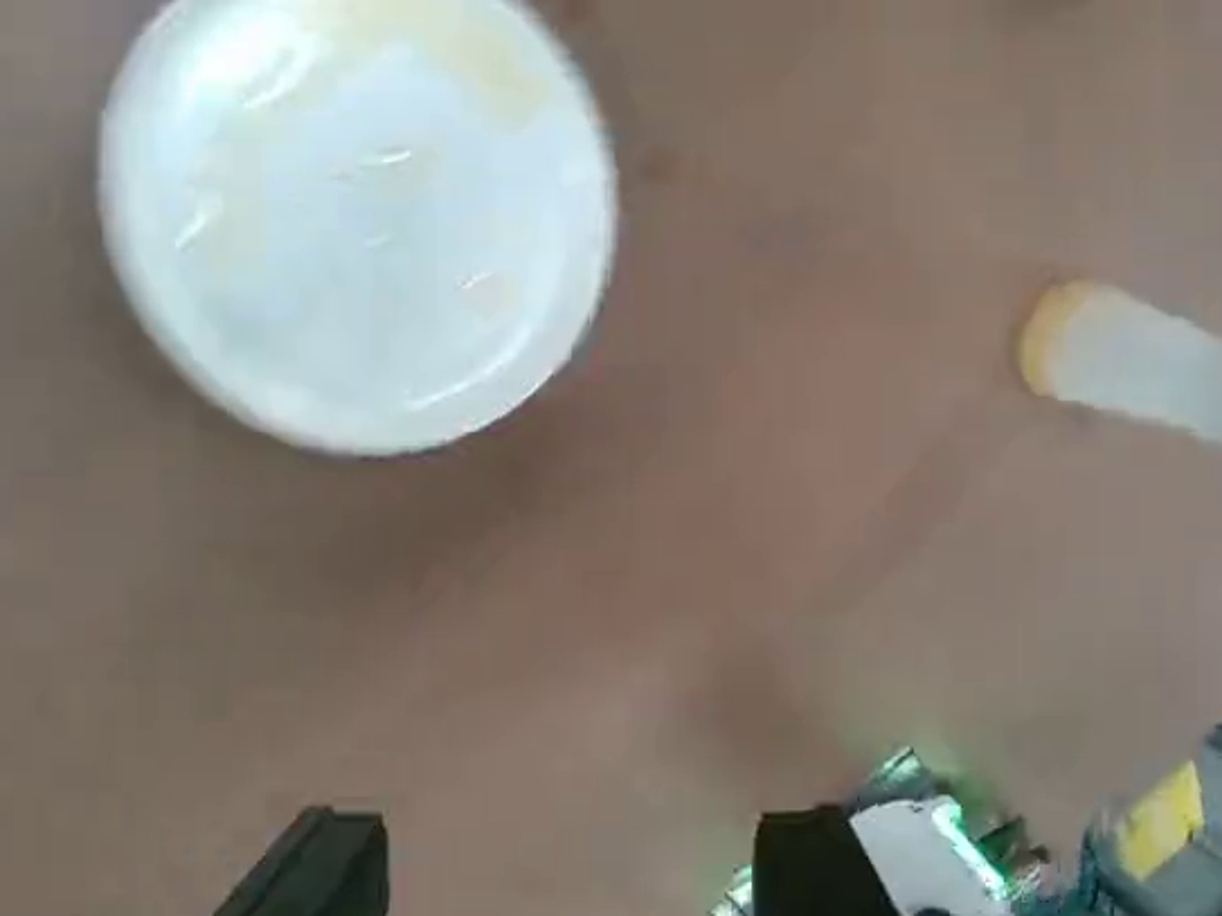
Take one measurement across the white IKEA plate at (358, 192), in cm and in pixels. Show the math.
Physical span ≈ 19.1 cm
Edges: (104, 227), (615, 227)
Span in the image = 615 − 104 = 511 px
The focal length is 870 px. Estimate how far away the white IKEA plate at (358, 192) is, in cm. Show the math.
Depth = focal length × physical span / span in the image = 870 × 19.1 / 511 = 32.5 cm
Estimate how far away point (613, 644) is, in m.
0.50
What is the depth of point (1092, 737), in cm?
76.4
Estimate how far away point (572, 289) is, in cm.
37.8
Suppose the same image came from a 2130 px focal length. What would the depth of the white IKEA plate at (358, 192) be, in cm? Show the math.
Depth = focal length × physical span / span in the image = 2130 × 19.1 / 511 = 79.6 cm
